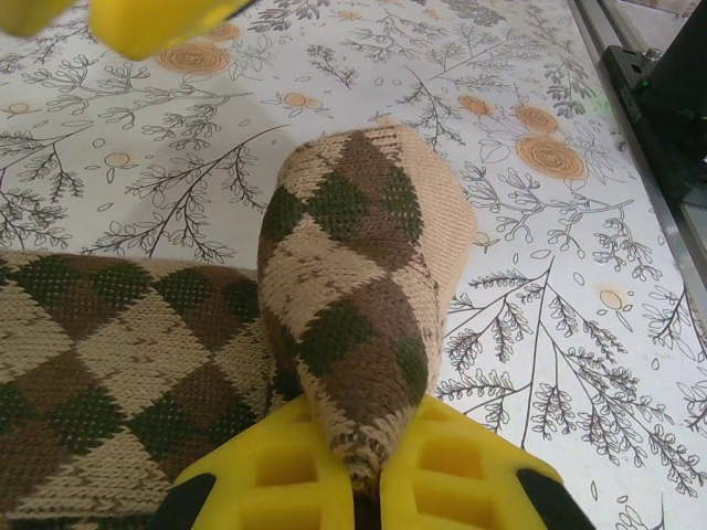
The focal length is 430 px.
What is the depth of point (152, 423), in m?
0.093
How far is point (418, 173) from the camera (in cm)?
10.4
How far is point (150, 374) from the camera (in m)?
0.100
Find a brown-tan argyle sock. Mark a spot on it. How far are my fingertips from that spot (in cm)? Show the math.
Where the fingertips would meet: at (365, 423), depth: about 9.4 cm
Brown-tan argyle sock: at (369, 223), depth: about 9.6 cm
Forward = object depth - fingertip depth = 9.6 - 9.4 = 0.2 cm
Right of the fingertips: about 0.1 cm
Down from the fingertips: about -4.4 cm
Total distance = sqrt(forward^2 + right^2 + down^2) = sqrt(0.2^2 + 0.1^2 + (-4.4)^2) = 4.4 cm
